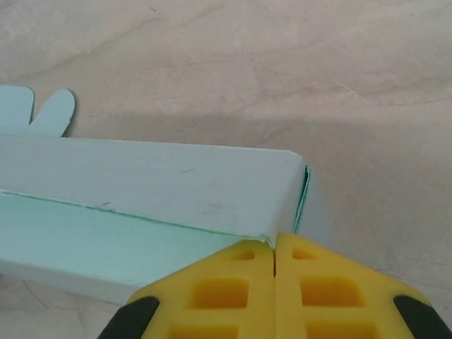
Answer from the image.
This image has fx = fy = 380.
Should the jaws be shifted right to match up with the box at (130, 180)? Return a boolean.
false
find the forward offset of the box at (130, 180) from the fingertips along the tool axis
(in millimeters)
28
